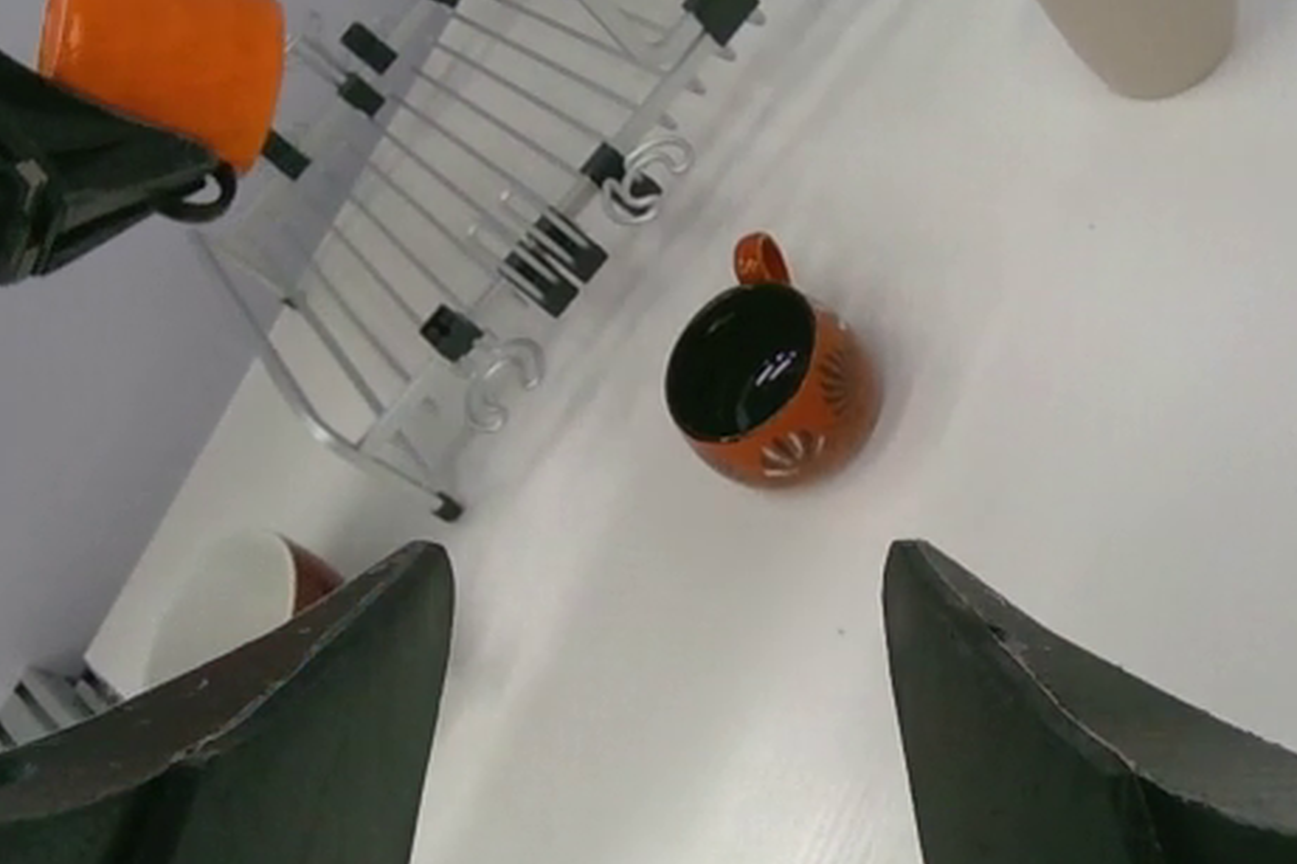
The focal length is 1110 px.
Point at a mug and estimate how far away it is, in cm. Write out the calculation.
Pixel: (769, 375)
Edges: (703, 310), (840, 467)
Size in pixels = √((840 − 703)² + (467 − 310)²) = 208 px
Physical size ≈ 8.8 cm
Distance from the camera = focal length × physical size / size in pixels = 1110 × 8.8 / 208 = 47.0 cm
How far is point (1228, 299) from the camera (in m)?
0.399
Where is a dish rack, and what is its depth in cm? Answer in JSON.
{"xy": [431, 212], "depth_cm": 74.0}
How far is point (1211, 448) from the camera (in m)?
0.379
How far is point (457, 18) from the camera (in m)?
0.784
